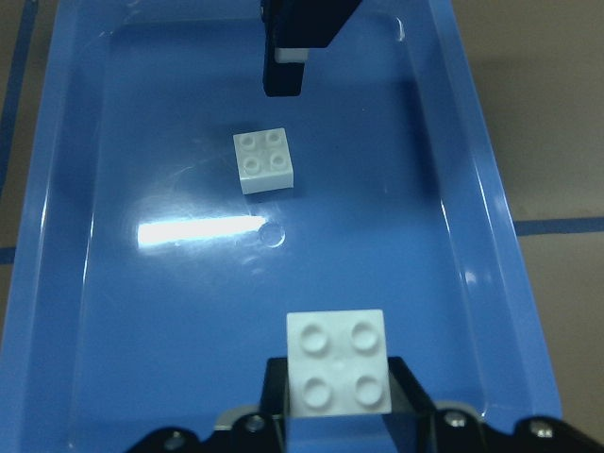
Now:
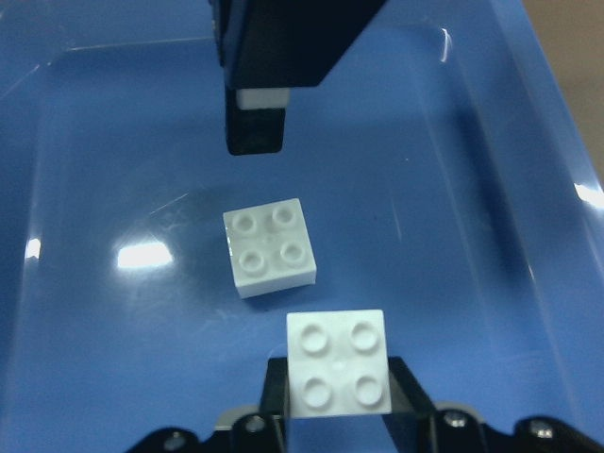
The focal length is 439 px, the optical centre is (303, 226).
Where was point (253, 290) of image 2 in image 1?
[251, 187]
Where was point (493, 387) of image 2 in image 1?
[406, 255]
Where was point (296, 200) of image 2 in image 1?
[282, 129]
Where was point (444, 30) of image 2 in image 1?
[397, 18]
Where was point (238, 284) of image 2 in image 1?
[242, 178]
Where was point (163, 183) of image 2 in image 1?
[193, 119]
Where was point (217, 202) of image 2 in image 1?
[229, 132]
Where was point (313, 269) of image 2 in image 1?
[291, 172]
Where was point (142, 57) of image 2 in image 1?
[178, 30]
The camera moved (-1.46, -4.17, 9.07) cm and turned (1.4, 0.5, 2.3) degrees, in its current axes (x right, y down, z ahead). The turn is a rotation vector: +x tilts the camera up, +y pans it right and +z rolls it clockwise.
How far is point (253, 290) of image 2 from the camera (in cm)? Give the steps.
Match in image 1: (251, 187)
Lens distortion: small
With the camera's turn undone = (251, 187) rotated by (-1.4, -0.5, -2.3) degrees = (246, 200)
Disparity in y = 200 − 290 = -90 px
Pixels from centre = 200 − 226 = -26 px
Depth = (focal length × move down − pixels from centre × move ahead) / disparity = (439 × (-4.17) − (-26) × 9.07) / (-90) = (-1830.63 − (-235.82)) / (-90) = -1594.81 / (-90) = 17.7 cm
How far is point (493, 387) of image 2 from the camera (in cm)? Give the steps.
Match in image 1: (406, 255)
Lens distortion: small
With the camera's turn undone = (406, 255) rotated by (-1.4, -0.5, -2.3) degrees = (403, 262)
Disparity in y = 262 − 387 = -125 px
Pixels from centre = 262 − 226 = 36 px
Depth = (focal length × move down − pixels from centre × move ahead) / disparity = (439 × (-4.17) − 36 × 9.07) / (-125) = (-1830.63 − 326.52) / (-125) = -2157.15 / (-125) = 17.3 cm
